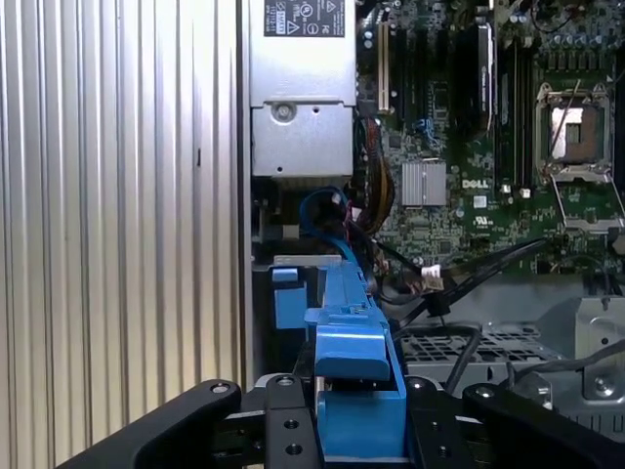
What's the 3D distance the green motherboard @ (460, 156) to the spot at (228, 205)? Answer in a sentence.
Taking depth into account, the green motherboard @ (460, 156) and the spot at (228, 205) are 0.242 m apart.
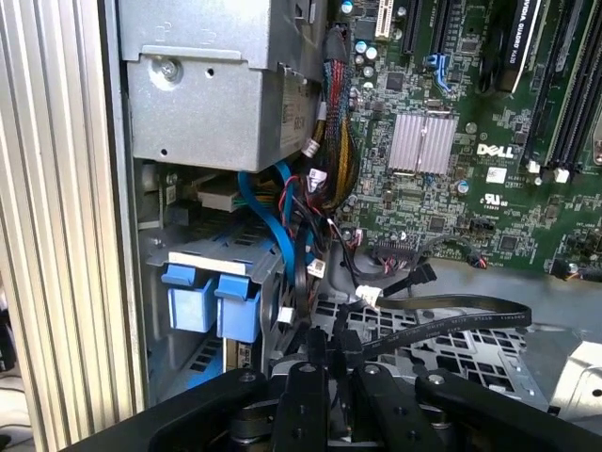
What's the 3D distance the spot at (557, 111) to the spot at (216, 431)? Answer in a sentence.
Taking depth into account, the spot at (557, 111) and the spot at (216, 431) are 0.264 m apart.
